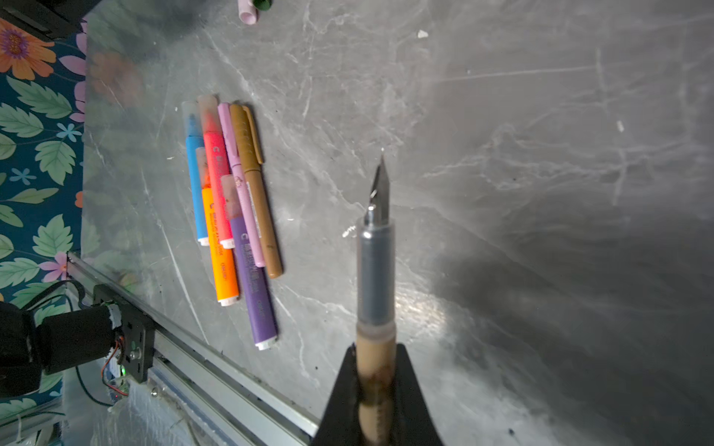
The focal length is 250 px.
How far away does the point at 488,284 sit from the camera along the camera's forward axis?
120 millimetres

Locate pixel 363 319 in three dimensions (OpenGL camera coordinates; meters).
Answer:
(-0.002, -0.028, -0.071)

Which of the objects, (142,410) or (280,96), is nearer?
(280,96)

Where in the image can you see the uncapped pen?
[376,270]

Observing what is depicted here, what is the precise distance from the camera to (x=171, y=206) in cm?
28.8

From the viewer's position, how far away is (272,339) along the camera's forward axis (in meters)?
0.188

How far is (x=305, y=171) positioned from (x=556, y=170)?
147 mm

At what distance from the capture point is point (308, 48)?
179 millimetres

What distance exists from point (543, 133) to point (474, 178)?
33 mm

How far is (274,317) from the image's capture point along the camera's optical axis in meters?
0.196

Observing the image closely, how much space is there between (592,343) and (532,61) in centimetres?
11.5

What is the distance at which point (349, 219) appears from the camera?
16.1 cm

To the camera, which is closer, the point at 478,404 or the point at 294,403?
the point at 478,404

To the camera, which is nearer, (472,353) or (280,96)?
(472,353)

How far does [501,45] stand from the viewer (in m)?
0.118

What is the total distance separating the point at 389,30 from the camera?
5.79 inches

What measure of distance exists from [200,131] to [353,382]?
265mm

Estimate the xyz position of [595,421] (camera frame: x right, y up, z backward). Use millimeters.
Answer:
(89, -78, -100)
